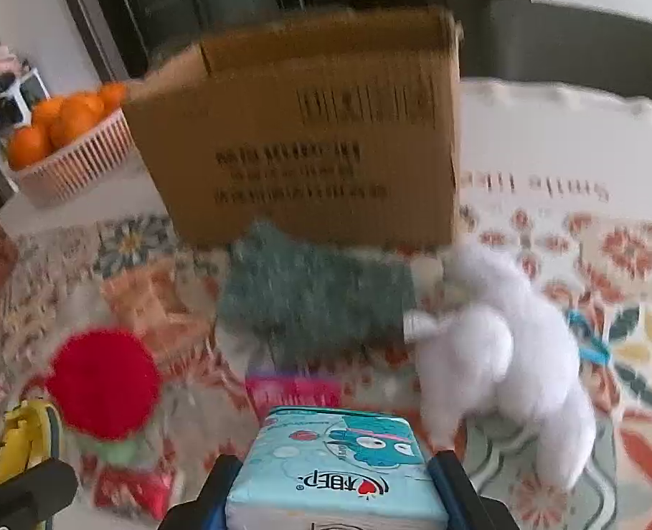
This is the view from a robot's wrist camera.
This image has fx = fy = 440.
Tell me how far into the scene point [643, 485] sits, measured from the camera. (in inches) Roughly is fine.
Close to 7 in.
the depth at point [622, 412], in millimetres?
210 mm.
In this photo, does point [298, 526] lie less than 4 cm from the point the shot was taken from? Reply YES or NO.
NO.
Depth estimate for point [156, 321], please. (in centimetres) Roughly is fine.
Estimated at 30 cm.
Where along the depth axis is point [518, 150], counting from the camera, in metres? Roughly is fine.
It's 0.41 m away.
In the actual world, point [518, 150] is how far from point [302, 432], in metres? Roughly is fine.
Looks like 0.40 m.
